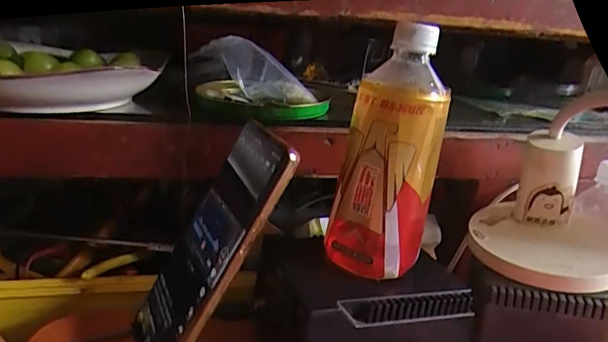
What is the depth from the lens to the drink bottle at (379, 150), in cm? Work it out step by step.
Edges: (420, 22), (363, 277)
Real size across the view ≈ 19.3 cm
Size in the image = √((420 - 363)² + (277 - 22)²) = 261 px
Focal length ≈ 470 px
Distance from the camera = focal length · real size / size in the image = 470 · 19.3 / 261 = 34.8 cm
